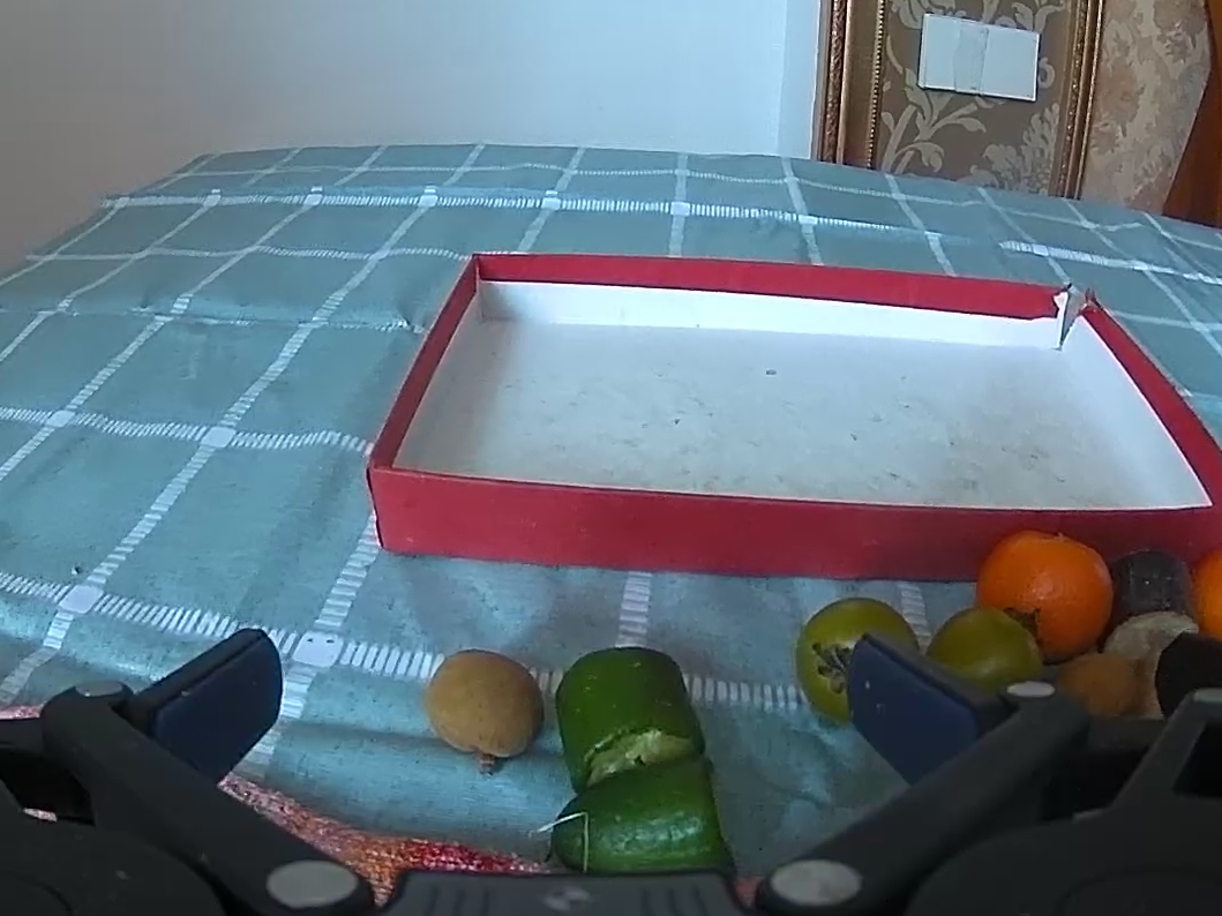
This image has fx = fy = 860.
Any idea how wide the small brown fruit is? 2.9 cm
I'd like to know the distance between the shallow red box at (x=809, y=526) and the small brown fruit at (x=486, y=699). 11.1 cm
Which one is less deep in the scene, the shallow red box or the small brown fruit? the small brown fruit
